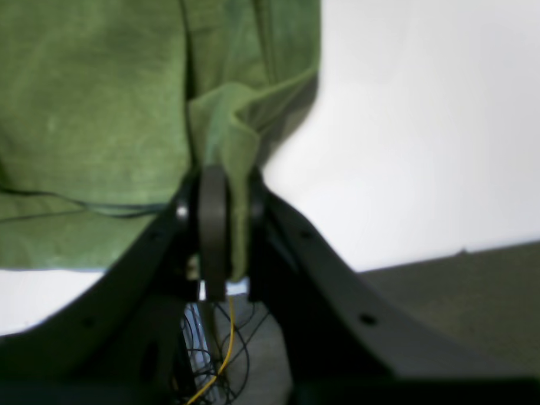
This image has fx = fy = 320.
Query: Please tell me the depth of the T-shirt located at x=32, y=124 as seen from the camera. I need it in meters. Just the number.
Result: 0.151
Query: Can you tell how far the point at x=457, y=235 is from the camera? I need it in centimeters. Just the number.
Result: 15.5
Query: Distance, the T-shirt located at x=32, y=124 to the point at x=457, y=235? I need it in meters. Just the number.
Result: 0.212
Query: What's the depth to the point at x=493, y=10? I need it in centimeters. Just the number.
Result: 15.6
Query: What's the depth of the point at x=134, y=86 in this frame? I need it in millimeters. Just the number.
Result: 151
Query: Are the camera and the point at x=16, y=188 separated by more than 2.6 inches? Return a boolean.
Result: True
